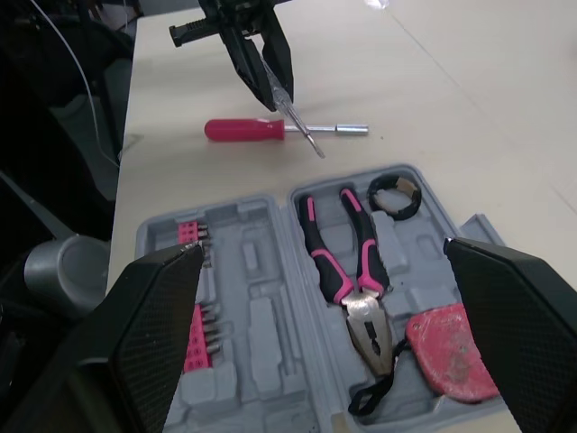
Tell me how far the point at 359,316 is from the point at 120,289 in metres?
0.193

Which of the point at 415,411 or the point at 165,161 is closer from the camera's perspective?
the point at 415,411

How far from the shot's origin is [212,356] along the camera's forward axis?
23.7cm

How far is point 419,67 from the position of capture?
45.7 cm

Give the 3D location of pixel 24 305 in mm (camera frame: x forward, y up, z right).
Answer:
(337, -82, -255)

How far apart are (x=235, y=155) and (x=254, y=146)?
0.076 ft

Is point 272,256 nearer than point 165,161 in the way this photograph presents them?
Yes

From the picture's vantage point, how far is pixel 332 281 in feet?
0.825

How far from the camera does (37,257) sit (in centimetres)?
37.4

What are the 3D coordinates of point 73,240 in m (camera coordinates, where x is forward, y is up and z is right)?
(0.392, -0.024, -0.242)

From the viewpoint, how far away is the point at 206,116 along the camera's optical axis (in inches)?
16.71

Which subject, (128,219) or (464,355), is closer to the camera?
(464,355)

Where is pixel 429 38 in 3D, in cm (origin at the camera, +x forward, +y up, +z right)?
(50.2, 25.9, 19.9)

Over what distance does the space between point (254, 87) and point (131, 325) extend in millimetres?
248

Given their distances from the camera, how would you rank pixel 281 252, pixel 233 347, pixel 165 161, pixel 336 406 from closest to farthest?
pixel 336 406 → pixel 233 347 → pixel 281 252 → pixel 165 161

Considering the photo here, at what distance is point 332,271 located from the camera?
256 mm

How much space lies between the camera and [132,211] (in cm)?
33.9

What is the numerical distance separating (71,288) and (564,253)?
0.461 meters

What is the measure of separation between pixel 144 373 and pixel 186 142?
36.5 centimetres

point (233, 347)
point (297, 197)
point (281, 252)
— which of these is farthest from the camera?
point (297, 197)

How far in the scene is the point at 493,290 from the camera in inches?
3.07

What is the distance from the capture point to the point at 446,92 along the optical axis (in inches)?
16.46
